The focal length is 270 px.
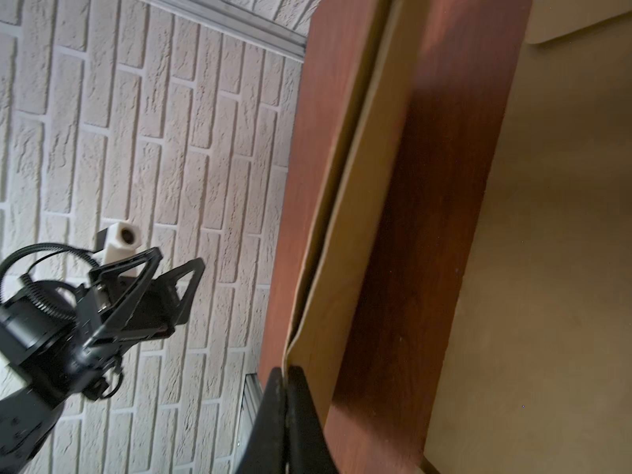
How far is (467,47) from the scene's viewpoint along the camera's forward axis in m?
0.200

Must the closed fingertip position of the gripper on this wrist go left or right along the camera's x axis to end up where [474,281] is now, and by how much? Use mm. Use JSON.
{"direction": "right", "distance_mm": 107}

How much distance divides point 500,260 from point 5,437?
0.497m

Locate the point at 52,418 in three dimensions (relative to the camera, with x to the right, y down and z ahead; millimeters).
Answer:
(-314, 202, 288)

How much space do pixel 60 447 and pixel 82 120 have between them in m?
0.606

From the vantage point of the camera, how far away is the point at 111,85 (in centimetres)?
45.2

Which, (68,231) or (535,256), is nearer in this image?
(535,256)

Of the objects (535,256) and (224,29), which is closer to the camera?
(535,256)

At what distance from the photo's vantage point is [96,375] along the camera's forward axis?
0.299m

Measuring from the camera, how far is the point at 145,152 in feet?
1.597

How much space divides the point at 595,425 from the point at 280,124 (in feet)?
1.951

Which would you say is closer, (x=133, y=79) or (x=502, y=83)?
(x=502, y=83)

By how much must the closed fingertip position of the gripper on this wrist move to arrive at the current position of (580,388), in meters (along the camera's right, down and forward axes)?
(0.126, 0.014, 0.037)

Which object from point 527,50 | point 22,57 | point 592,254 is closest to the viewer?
point 592,254

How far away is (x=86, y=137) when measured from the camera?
0.445m

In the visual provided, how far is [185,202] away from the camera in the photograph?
528mm

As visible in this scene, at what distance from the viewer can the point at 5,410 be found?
269 mm

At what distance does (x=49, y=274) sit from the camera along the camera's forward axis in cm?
45.0

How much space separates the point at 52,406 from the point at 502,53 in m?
0.533

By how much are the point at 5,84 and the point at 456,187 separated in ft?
2.239

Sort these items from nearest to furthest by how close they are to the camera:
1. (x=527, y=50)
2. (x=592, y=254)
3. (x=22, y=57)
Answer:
(x=592, y=254), (x=527, y=50), (x=22, y=57)

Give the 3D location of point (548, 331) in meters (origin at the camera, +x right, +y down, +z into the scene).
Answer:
(0.113, 0.044, 0.144)

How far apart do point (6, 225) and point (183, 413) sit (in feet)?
1.623

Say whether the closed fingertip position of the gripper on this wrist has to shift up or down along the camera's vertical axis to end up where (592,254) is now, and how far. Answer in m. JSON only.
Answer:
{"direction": "up", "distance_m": 0.042}

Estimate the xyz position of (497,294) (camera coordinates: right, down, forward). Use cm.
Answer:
(10.4, 3.1, 16.6)

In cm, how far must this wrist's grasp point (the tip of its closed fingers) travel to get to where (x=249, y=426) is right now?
58.6

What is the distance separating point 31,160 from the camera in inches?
16.43
